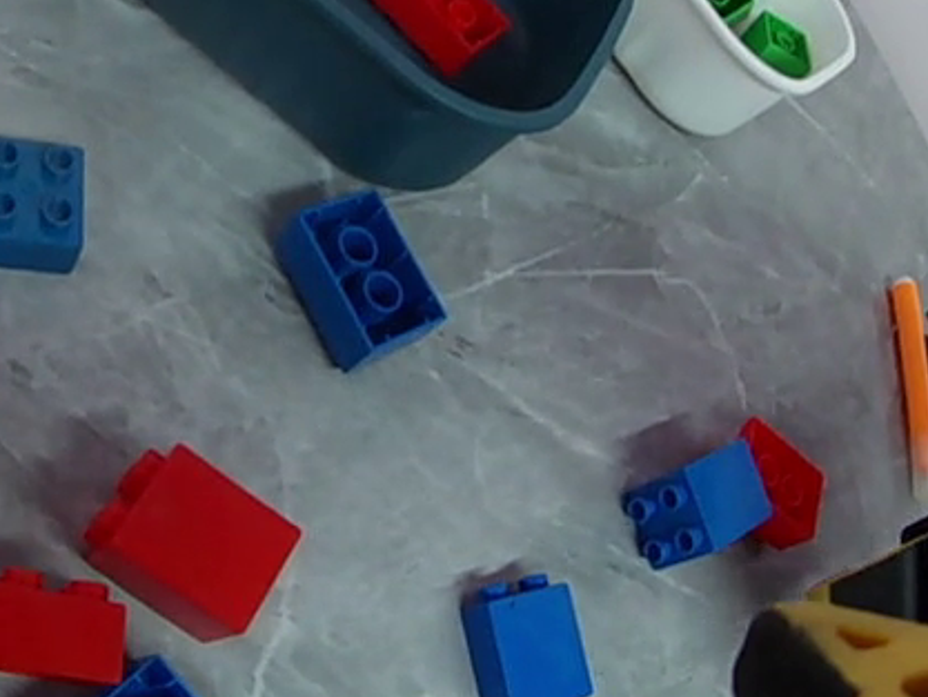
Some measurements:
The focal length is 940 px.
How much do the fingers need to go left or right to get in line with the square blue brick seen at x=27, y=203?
Best guess: 8.8 centimeters to the left.
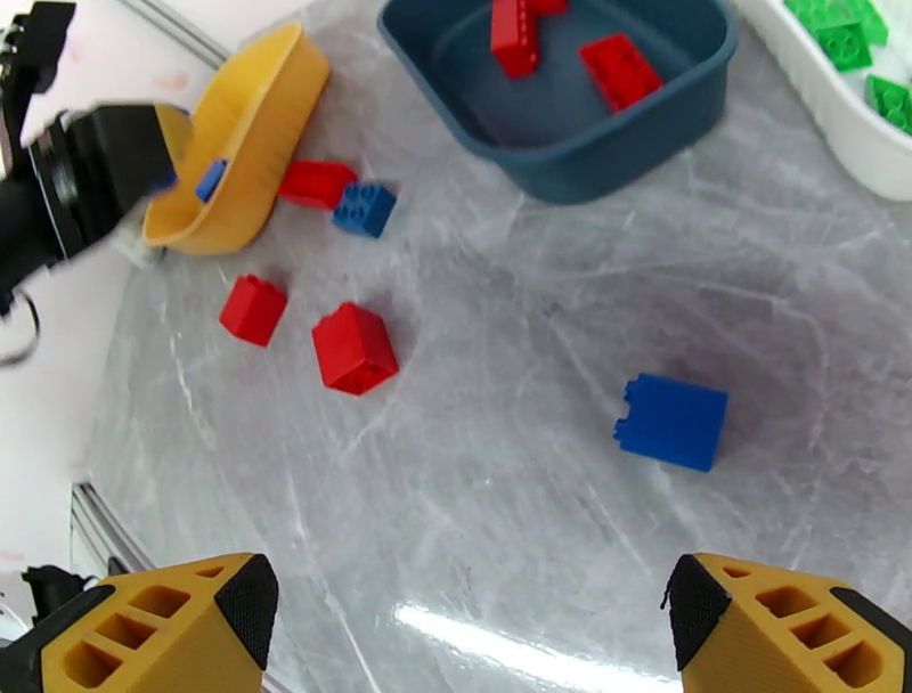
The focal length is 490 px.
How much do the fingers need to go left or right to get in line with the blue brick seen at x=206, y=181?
Best guess: 24.1 centimeters to the left.
